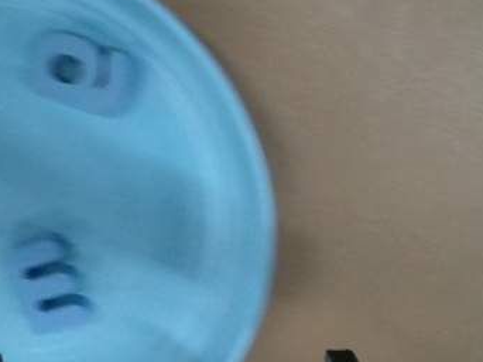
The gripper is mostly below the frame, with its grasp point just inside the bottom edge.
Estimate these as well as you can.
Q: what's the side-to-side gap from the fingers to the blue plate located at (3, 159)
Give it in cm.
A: Looks like 6.2 cm to the left.
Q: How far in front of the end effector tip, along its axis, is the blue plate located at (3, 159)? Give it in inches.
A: It's 1.7 in.
